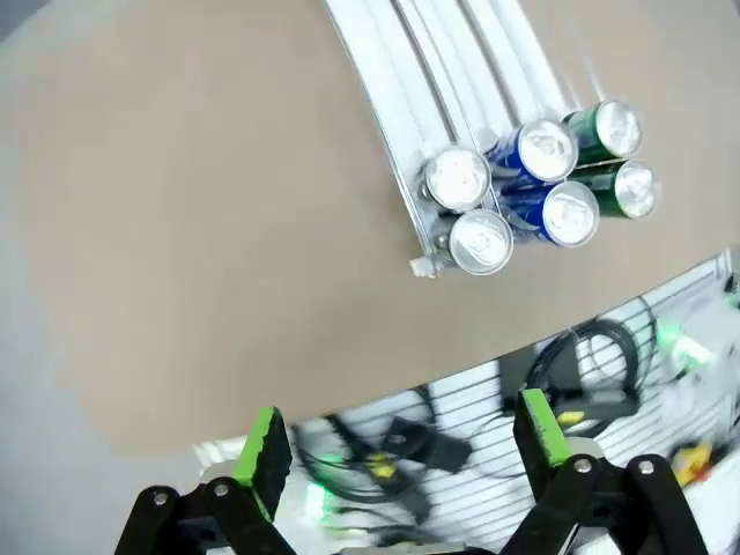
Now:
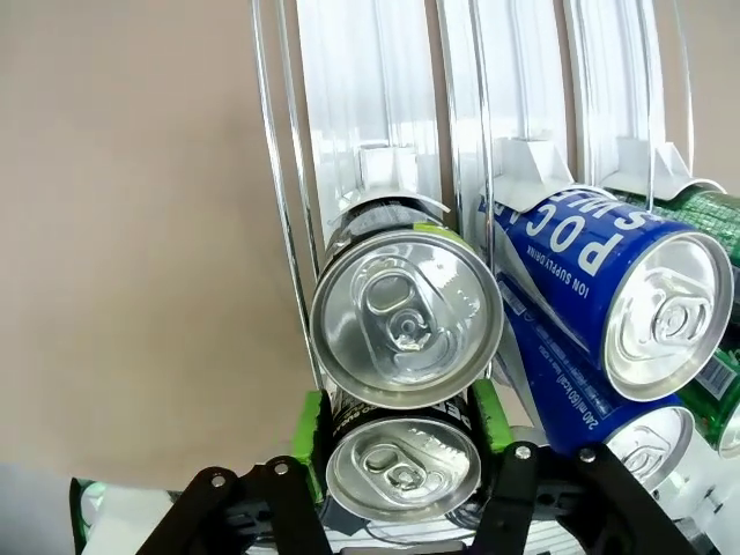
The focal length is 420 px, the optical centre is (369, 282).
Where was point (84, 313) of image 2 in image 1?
[268, 282]
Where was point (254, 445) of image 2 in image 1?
[389, 346]
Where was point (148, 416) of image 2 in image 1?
[315, 346]
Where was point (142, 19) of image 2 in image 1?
[283, 108]
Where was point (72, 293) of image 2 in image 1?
[258, 271]
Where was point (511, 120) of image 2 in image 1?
[480, 120]
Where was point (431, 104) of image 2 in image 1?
[440, 123]
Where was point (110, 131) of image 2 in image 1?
[277, 169]
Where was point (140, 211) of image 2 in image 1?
[303, 209]
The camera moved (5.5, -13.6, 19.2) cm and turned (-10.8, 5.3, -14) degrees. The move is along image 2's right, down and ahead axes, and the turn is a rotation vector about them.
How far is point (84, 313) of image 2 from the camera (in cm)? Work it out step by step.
Same point in image 1: (268, 282)
Lens distortion: too large to triangulate
Depth by eye ≈ 23.9 cm
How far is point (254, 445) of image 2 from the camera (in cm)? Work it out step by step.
Same point in image 1: (389, 346)
Lens distortion: too large to triangulate
Depth by eye ≈ 28.0 cm
